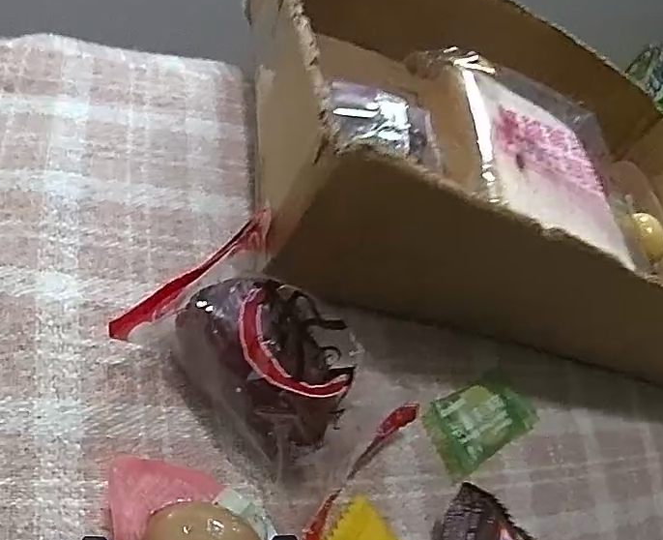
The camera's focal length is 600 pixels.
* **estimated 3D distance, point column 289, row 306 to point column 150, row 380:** 43 mm
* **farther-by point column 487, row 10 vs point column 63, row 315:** 136 mm
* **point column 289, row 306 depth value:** 144 mm
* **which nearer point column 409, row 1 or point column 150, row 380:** point column 150, row 380
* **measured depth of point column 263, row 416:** 139 mm
